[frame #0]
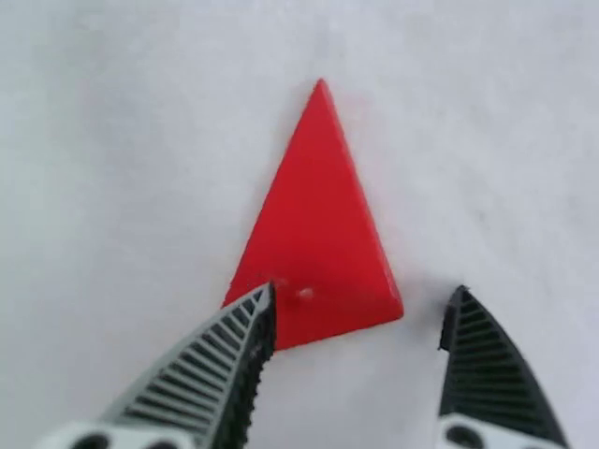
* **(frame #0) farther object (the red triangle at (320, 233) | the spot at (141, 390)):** the red triangle at (320, 233)
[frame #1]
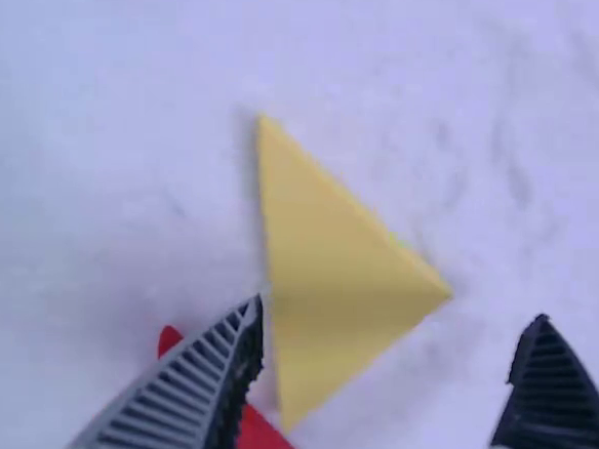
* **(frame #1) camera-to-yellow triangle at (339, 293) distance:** 12.2 cm
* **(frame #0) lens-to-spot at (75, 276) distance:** 15.0 cm
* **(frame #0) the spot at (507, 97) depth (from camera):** 10.4 cm
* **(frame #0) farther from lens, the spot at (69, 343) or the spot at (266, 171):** the spot at (69, 343)
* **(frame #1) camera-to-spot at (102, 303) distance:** 13.3 cm
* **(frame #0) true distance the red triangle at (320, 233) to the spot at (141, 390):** 5.9 cm
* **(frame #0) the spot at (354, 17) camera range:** 11.0 cm
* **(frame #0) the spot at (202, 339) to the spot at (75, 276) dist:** 7.7 cm
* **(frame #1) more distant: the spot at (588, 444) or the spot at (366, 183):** the spot at (366, 183)
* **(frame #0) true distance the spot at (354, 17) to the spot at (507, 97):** 4.3 cm
